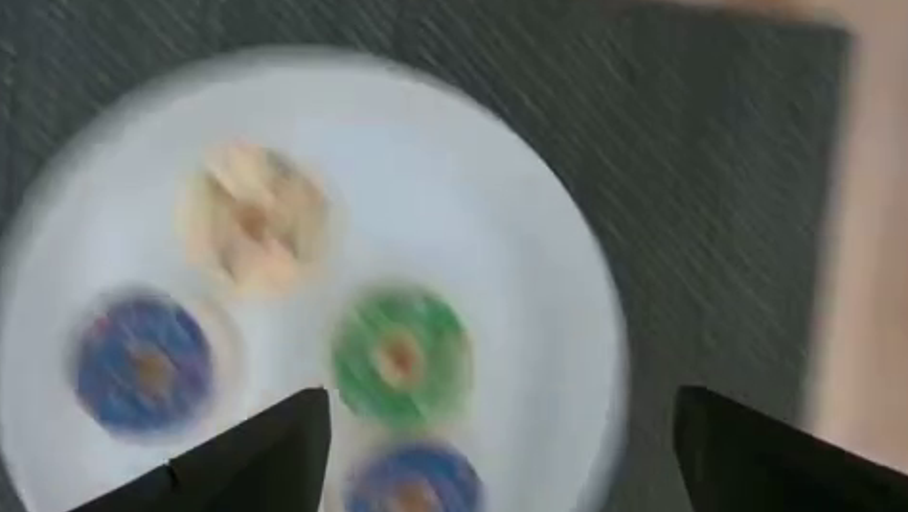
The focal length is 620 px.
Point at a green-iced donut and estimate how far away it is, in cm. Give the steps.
Pixel: (401, 353)
Opposite edges: (402, 288), (402, 428)
Apparent span = 428 - 288 = 140 px
Real span ~ 4.4 cm
Distance = focal length * real span / apparent span = 620 * 4.4 / 140 = 19.5 cm
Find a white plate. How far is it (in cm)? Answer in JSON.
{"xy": [456, 217], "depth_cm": 21.2}
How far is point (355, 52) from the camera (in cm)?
21.0
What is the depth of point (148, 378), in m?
0.19
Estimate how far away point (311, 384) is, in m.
0.21
